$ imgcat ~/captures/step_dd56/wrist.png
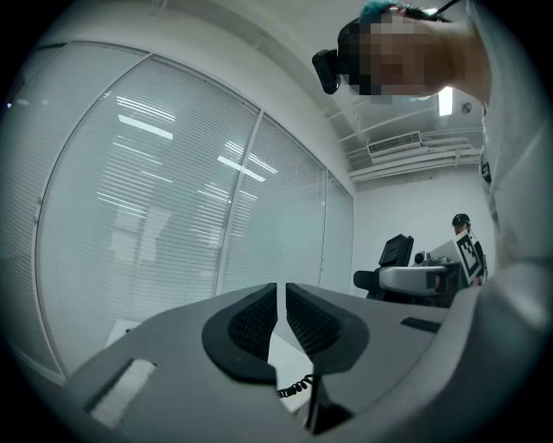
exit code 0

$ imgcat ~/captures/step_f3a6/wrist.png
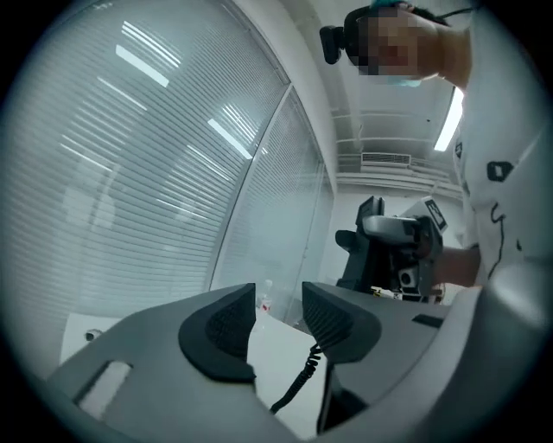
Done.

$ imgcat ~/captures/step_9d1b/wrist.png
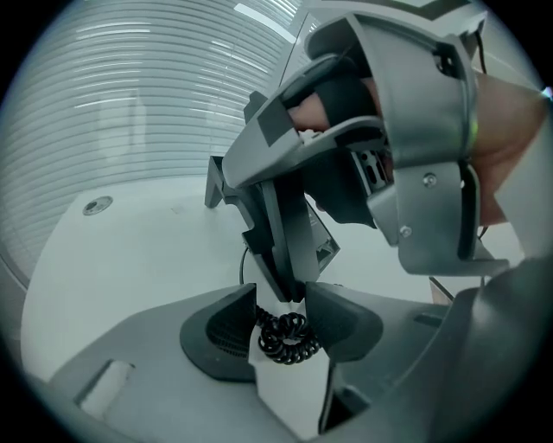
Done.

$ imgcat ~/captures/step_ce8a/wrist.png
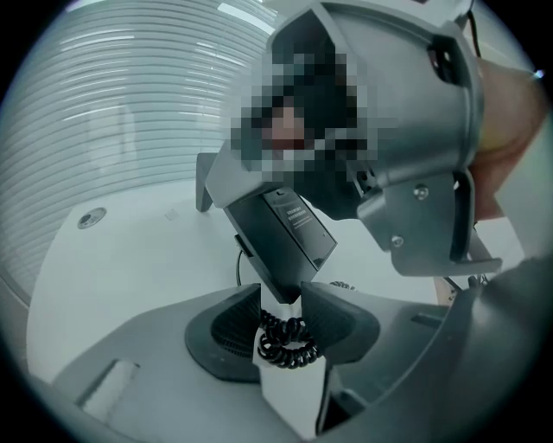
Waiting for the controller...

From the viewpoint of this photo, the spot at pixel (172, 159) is twenty-seven centimetres away.
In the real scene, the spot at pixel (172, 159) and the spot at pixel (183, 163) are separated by three centimetres, point to point.
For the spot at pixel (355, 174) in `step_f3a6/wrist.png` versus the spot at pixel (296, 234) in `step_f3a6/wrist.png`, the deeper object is the spot at pixel (355, 174) in `step_f3a6/wrist.png`.
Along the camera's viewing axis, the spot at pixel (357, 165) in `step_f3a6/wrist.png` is two hundred forty-six centimetres out.
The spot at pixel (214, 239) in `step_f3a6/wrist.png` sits fifty-three centimetres from the camera.
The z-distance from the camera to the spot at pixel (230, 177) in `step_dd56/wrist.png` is seventy-eight centimetres.
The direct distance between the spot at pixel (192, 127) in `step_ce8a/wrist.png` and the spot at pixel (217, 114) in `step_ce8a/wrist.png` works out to eight centimetres.
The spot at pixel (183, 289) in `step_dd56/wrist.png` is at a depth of fifty-five centimetres.
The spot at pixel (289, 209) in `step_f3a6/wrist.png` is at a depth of one hundred three centimetres.
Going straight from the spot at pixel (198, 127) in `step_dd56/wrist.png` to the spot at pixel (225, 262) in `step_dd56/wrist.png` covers eighty-six centimetres.
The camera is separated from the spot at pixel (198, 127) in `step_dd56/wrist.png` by sixty-four centimetres.
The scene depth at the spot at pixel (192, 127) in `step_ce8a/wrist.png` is twenty-six centimetres.
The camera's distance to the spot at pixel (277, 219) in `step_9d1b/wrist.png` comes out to eleven centimetres.
